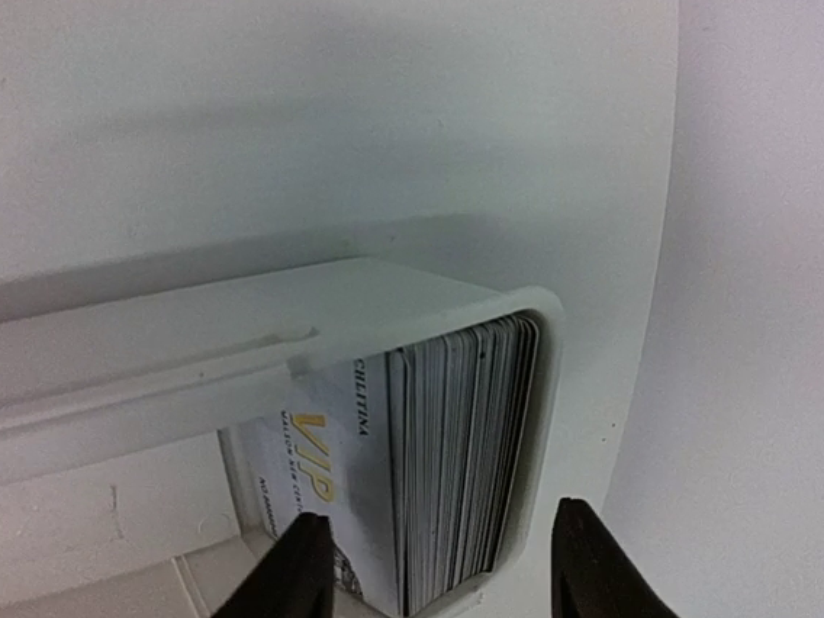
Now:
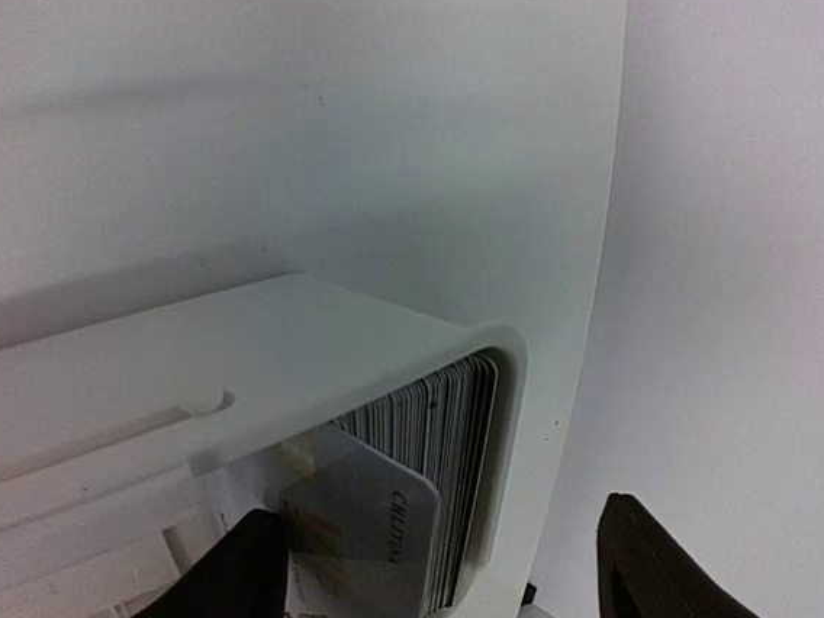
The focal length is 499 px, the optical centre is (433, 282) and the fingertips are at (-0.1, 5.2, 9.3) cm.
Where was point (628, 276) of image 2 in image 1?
[677, 301]
